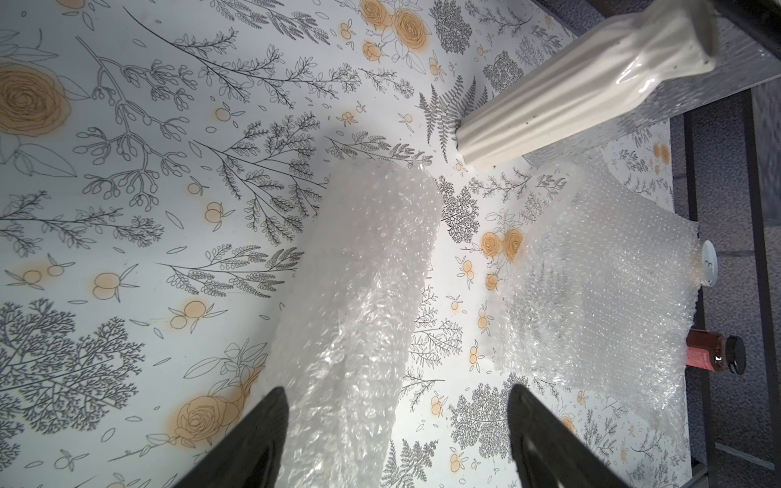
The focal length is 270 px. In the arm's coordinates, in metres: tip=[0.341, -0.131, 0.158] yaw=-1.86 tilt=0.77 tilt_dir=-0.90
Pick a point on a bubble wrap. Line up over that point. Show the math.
Bubble wrap: pixel (340, 346)
Spot straight below the gripper: (336, 354)
Error right in the picture: about 0.002 m
Error up in the picture: about 0.004 m
Picture right, in the arm's axes = (cos(yaw), sin(yaw)) = (cos(-1.86), sin(-1.86)) = (-0.285, -0.958)
Picture up, in the arm's axes = (-sin(yaw), cos(yaw)) = (0.958, -0.285)
Move = error right * picture right + error up * picture up = 0.002 * (-0.285, -0.958) + 0.004 * (0.958, -0.285) = (0.003, -0.003) m
New position = tip + move = (0.341, -0.131) + (0.003, -0.003) = (0.344, -0.134) m
Distance to move = sqrt(0.003^2 + (-0.003)^2) = 0.004 m
Lined up already (within 0.02 m)? 0.004 < 0.02, so yes
